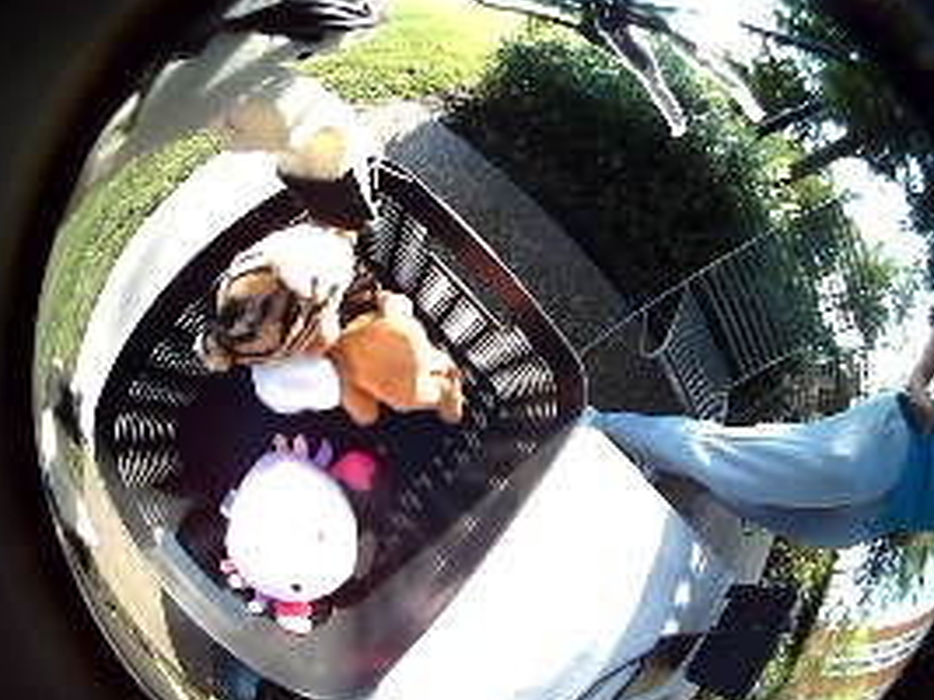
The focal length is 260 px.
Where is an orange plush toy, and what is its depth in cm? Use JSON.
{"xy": [383, 355], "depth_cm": 20.1}
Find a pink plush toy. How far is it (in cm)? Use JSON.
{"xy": [295, 526], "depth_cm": 13.9}
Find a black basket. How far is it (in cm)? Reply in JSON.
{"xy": [414, 526], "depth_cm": 24.6}
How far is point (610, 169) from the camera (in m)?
0.954
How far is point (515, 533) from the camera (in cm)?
31.4
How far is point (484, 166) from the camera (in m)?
1.027
